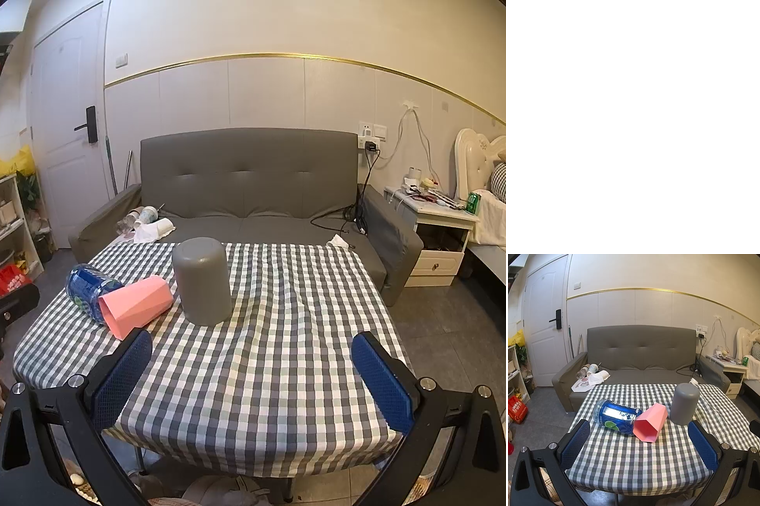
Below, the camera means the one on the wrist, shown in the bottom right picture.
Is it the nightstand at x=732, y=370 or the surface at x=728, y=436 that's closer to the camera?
Closer: the surface at x=728, y=436
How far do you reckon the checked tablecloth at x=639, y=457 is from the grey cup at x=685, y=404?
~6.5 inches
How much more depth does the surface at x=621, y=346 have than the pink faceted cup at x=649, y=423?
It's 36.9 inches deeper.
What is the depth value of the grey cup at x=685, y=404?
It's about 10.6 inches away.
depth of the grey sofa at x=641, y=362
Somewhere near 47.3 inches.
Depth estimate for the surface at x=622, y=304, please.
About 42.9 inches from the camera.
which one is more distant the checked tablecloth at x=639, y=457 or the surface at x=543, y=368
The surface at x=543, y=368 sits farther back.
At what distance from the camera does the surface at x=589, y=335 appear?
About 45.0 inches.
